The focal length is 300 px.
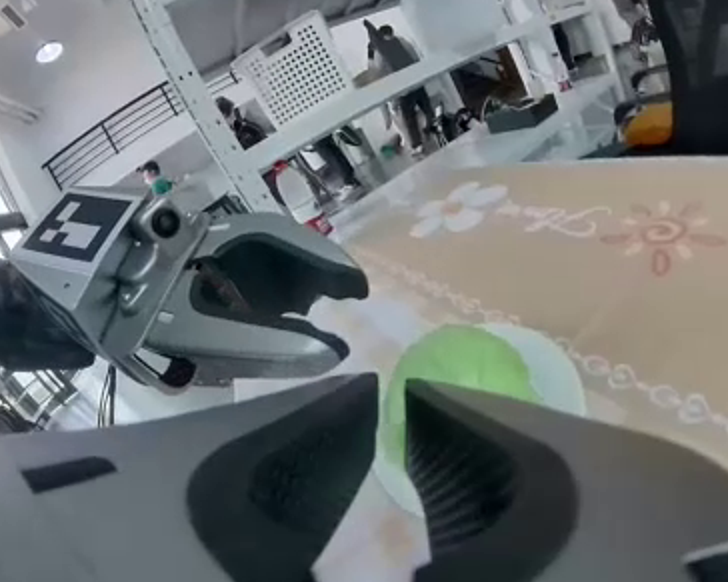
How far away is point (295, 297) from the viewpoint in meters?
0.211

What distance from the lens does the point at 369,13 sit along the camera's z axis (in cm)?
105.9

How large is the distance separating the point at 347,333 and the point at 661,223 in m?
0.366

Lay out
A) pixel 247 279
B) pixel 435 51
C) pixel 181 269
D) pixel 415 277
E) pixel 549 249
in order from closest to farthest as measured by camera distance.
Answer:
1. pixel 181 269
2. pixel 247 279
3. pixel 549 249
4. pixel 415 277
5. pixel 435 51

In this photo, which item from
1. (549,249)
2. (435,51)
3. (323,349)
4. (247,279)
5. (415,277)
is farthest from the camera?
(435,51)

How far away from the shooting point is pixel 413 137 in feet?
11.024

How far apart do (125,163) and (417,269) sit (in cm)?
707.3

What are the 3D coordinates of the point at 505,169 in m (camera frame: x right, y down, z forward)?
(0.263, -0.220, 0.493)

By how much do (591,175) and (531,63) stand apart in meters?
1.889

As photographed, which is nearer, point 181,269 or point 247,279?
point 181,269

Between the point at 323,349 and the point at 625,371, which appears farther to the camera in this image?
the point at 625,371

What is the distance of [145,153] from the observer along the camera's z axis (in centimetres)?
498.8

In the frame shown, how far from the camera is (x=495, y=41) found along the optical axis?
2.341 feet

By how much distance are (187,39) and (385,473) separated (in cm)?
104.6

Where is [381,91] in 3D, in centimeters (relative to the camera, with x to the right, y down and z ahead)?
(3.7, -48.6, 63.3)

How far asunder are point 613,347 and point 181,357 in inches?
10.50

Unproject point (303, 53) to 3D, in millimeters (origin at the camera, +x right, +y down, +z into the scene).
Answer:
(-152, -536, 552)

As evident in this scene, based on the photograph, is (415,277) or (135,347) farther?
(415,277)

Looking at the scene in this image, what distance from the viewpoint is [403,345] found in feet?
1.011

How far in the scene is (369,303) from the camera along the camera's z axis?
406 mm

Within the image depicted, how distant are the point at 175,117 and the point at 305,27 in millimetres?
6454

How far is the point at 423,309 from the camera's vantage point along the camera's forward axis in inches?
13.21

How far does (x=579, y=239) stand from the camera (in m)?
0.271
